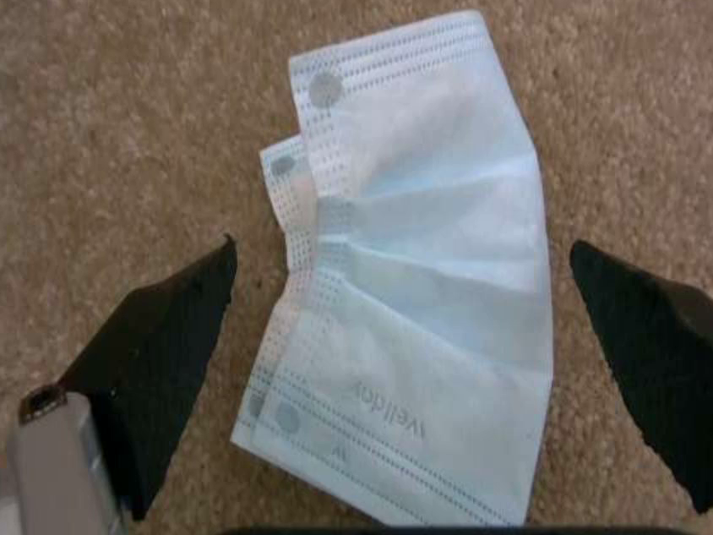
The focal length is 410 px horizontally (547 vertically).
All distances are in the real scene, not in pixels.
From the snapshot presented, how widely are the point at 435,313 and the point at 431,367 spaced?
0.039 ft

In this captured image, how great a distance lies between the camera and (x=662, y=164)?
0.143 metres

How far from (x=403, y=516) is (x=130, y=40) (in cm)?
16.6

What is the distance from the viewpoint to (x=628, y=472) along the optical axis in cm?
12.6

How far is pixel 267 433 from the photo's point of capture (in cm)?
12.0

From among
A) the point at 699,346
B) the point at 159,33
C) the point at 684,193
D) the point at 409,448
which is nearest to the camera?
the point at 699,346

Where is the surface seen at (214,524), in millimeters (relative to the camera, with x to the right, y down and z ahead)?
(-44, 60, 129)

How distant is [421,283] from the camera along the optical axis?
0.122 meters

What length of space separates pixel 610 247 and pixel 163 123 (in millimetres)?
167

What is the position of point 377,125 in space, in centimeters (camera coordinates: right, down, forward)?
(0.6, -2.8, 10.7)

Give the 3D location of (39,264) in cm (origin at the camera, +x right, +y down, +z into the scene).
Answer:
(-11.2, -0.1, 14.8)

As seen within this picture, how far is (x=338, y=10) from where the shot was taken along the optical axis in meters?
0.162

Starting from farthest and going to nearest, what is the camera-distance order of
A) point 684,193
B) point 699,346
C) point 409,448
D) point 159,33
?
point 159,33 → point 684,193 → point 409,448 → point 699,346

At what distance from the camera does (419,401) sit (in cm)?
12.0

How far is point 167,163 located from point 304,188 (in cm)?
5.3

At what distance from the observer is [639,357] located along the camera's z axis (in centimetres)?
9.0

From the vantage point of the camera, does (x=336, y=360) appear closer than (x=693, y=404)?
No

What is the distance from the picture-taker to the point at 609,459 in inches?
4.99

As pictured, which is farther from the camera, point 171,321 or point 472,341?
point 472,341

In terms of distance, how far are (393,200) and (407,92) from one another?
2.3cm

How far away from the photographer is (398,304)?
0.401 ft

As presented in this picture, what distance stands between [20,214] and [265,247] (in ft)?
0.297

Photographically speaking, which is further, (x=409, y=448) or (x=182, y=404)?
(x=409, y=448)
